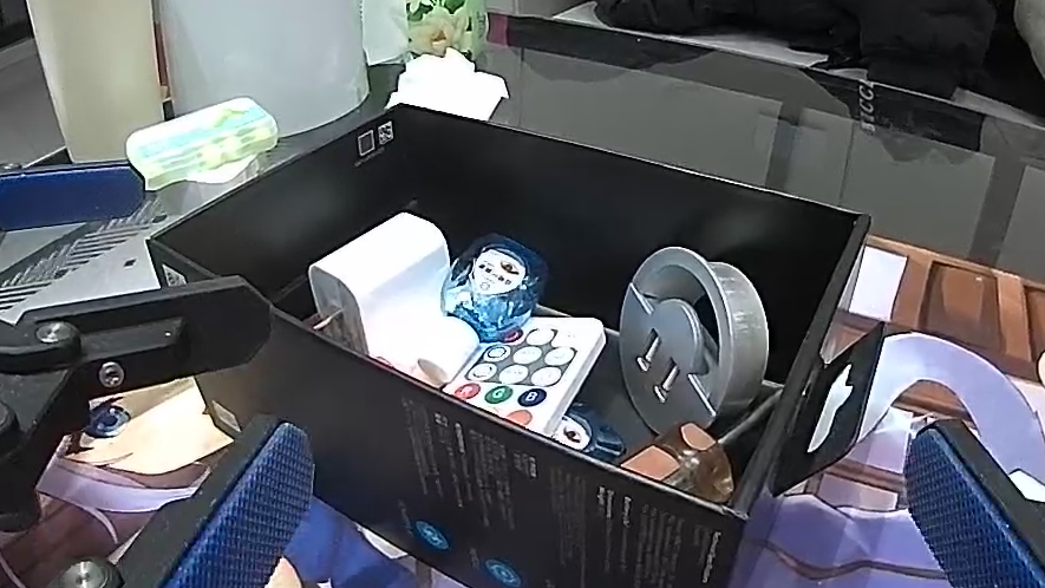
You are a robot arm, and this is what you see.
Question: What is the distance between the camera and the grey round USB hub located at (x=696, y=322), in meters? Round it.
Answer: around 0.21 meters

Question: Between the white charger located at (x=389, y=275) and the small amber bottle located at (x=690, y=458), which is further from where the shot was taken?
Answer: the white charger

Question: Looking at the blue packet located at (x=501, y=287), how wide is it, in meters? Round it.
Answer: around 0.03 meters

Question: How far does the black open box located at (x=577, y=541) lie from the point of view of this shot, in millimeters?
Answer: around 136 millimeters

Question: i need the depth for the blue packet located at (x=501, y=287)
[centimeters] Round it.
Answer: around 23 centimeters

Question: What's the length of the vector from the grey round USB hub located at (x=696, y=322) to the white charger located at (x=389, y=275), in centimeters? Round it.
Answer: around 10 centimeters

